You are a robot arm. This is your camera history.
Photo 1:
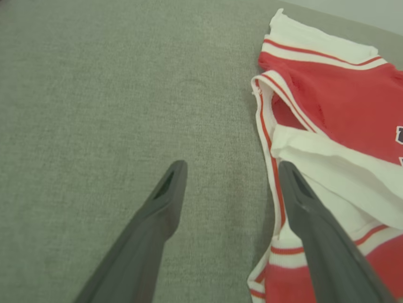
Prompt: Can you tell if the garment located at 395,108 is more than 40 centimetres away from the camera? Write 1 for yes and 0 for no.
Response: 0

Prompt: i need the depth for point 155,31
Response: Maybe 22.5 centimetres.

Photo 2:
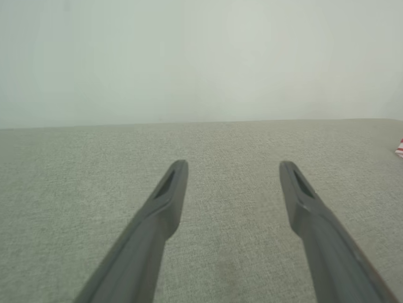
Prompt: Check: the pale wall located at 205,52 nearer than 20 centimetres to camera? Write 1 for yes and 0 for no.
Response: 0

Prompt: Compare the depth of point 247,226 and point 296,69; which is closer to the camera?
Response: It's point 247,226.

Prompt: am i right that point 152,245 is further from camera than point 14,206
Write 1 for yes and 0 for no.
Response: 0

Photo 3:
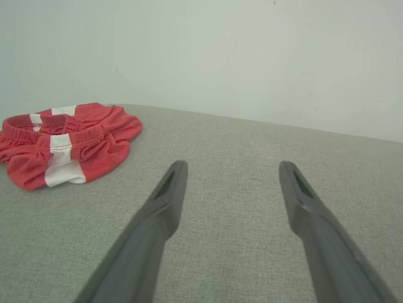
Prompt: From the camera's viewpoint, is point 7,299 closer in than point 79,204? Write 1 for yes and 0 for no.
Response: 1

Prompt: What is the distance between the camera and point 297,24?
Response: 55.5 centimetres.

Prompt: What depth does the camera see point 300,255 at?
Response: Roughly 20.5 centimetres.

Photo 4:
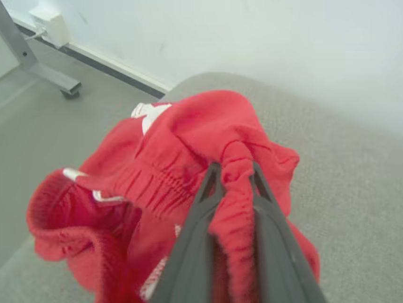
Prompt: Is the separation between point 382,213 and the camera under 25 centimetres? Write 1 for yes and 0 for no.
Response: 1

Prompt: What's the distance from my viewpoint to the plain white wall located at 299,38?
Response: Depth: 36.6 centimetres.

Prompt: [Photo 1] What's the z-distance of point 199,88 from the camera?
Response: Depth: 19.2 centimetres.

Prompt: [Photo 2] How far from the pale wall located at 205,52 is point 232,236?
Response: It comes to 41.8 centimetres.

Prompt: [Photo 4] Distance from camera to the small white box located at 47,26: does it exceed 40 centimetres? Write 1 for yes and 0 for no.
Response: 1

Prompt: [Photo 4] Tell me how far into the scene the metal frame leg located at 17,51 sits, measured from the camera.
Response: Roughly 63.7 centimetres.

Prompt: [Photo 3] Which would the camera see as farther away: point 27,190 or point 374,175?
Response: Point 374,175 is farther.

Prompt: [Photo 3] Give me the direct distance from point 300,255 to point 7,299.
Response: It comes to 25.1 centimetres.

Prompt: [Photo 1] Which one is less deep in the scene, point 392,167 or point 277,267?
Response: Point 277,267.

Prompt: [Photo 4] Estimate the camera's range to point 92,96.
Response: Close to 67.6 centimetres.

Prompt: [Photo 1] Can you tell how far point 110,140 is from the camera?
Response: Depth: 16.0 centimetres.

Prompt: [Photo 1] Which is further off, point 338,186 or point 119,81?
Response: point 119,81

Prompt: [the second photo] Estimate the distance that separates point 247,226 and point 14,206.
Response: It's about 18.3 centimetres.

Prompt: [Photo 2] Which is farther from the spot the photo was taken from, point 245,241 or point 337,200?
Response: Point 337,200 is the more distant one.

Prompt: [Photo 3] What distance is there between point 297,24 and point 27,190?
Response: They're about 63.8 centimetres apart.

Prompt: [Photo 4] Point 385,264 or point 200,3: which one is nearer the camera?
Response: Point 385,264 is nearer the lens.

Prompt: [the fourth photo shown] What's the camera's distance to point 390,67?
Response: 32.4 centimetres or so.

